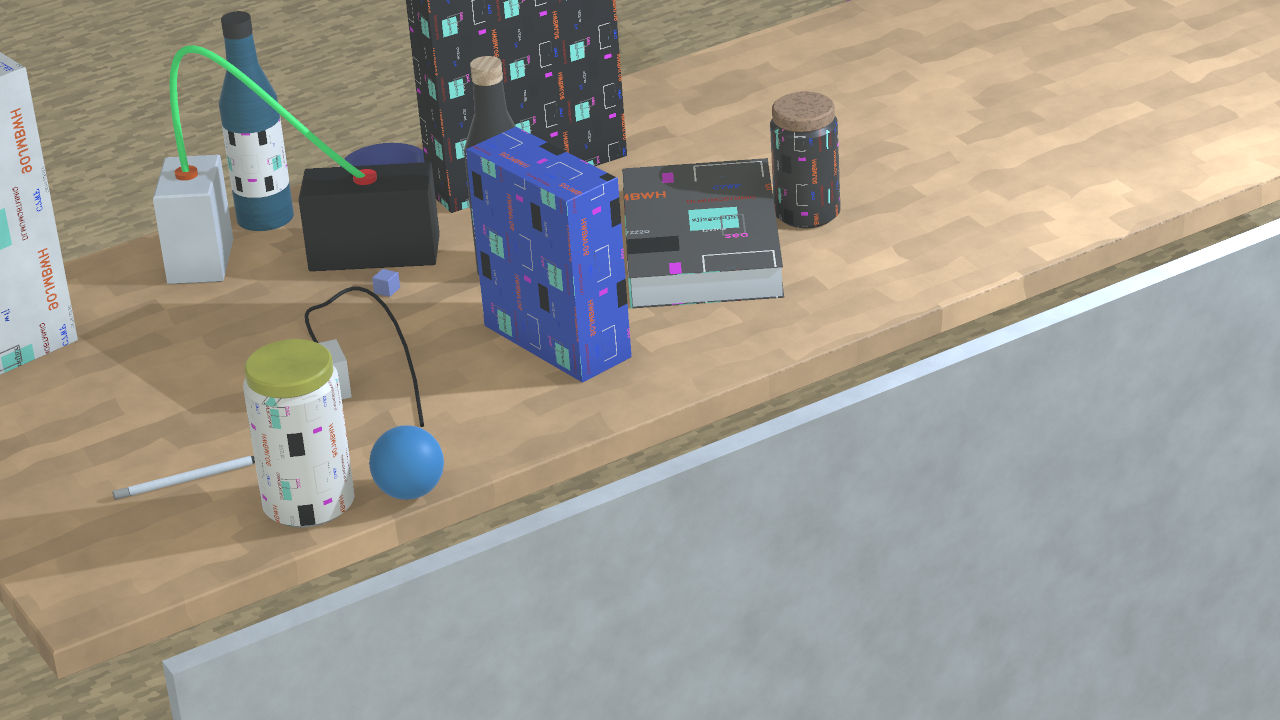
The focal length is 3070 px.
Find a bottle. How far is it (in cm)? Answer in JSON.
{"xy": [252, 135], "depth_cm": 313.5}
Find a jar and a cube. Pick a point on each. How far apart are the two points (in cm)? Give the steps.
Jar: at (805, 159), depth ≈ 307.8 cm
Cube: at (386, 282), depth ≈ 305.6 cm
Difference across the image ≈ 43.6 cm
Depth difference = 307.8 − 305.6 = 2.2 cm
Straight-line distance = √(difference across the image² + depth difference²) = √(43.6² + 2.2²) = 43.7 cm
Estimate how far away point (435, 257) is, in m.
3.11
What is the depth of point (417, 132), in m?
4.81
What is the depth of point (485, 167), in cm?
288.7
